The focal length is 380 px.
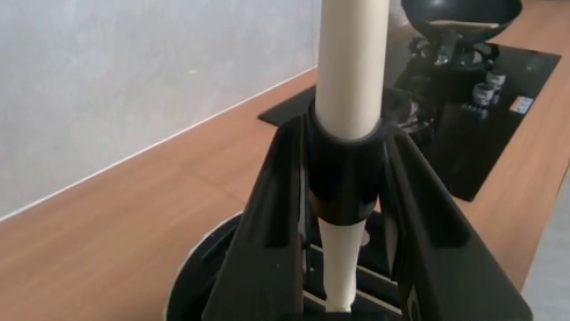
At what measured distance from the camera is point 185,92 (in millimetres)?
734

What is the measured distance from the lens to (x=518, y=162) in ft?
1.944

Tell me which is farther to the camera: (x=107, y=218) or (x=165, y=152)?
(x=165, y=152)

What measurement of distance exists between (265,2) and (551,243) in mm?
1283

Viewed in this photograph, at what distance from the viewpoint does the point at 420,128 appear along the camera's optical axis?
0.681 metres

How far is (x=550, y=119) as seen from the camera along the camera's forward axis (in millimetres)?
692

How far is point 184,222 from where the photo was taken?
511mm

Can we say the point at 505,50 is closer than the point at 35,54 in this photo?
No

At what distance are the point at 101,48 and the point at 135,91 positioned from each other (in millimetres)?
91

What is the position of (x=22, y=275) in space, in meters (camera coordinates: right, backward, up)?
(-0.298, -0.448, -0.131)

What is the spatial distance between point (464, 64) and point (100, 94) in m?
0.745

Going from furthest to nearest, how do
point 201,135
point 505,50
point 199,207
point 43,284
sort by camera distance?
point 505,50, point 201,135, point 199,207, point 43,284

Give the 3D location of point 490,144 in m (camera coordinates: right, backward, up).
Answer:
(0.364, -0.637, 0.028)

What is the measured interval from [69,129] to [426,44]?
0.818m

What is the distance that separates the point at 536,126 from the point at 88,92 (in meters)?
0.789

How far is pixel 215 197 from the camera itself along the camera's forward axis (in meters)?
0.555

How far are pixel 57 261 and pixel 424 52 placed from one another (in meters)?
0.871

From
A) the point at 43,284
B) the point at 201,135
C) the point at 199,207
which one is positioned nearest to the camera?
the point at 43,284

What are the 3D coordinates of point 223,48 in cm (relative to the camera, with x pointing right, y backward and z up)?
(-12.2, -76.2, 22.7)

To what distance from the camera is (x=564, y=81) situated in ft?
2.655

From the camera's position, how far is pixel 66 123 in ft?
1.944

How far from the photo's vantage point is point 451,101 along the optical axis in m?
0.770
